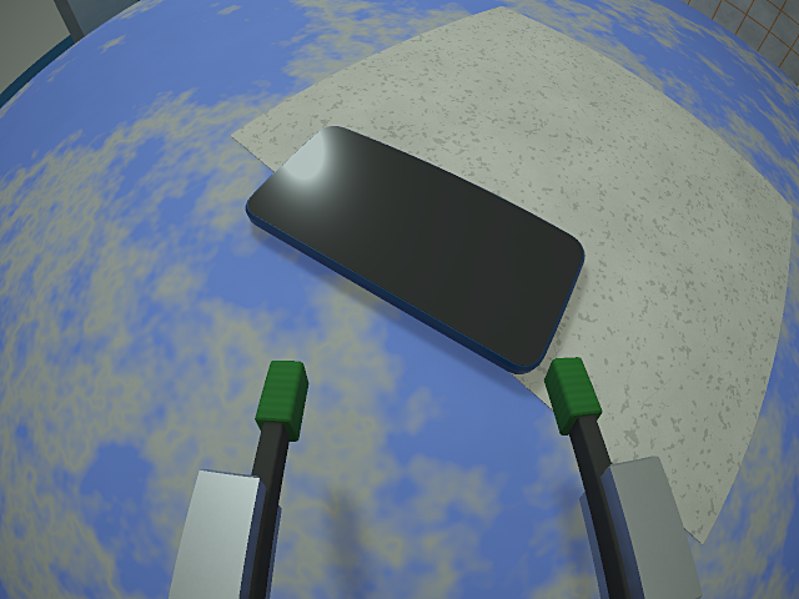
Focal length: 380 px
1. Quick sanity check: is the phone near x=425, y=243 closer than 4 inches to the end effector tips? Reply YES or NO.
YES
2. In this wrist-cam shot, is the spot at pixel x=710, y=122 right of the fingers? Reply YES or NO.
YES
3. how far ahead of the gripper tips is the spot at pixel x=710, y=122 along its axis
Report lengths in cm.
22 centimetres
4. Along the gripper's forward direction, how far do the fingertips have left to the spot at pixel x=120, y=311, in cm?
5 centimetres
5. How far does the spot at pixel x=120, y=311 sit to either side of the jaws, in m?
left 0.15 metres
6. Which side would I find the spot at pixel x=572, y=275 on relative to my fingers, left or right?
right
